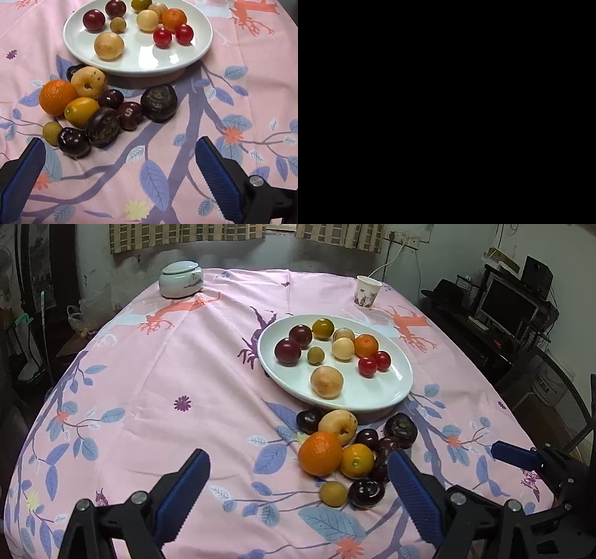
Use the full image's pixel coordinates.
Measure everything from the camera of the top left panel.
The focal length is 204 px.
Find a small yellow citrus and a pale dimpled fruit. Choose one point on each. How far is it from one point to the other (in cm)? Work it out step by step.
Small yellow citrus: at (82, 112), depth ≈ 21.4 cm
Pale dimpled fruit: at (88, 82), depth ≈ 25.1 cm
Gap across the image ≈ 3.2 cm
Depth gap = 25.1 - 21.4 = 3.7 cm
Total distance = √(gap across the image² + depth gap²) = √(3.2² + 3.7²) = 4.9 cm
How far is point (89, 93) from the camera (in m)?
0.253
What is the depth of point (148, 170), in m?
0.199
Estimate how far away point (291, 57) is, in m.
0.281
